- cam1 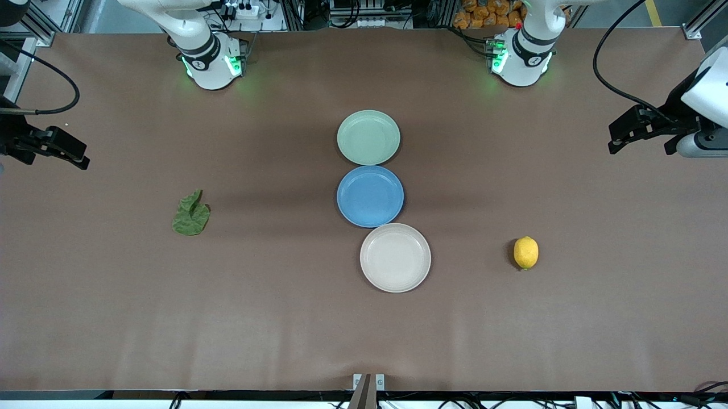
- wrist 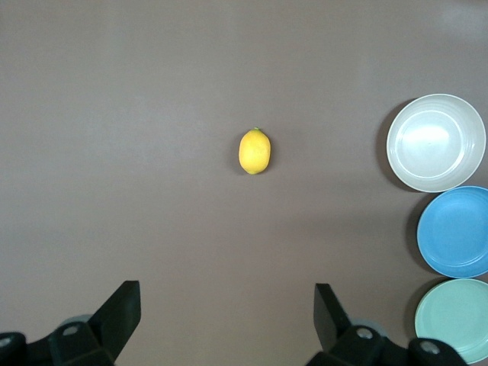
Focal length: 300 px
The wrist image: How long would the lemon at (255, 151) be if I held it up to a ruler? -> 0.091 m.
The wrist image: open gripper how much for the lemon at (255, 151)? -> 0.063 m.
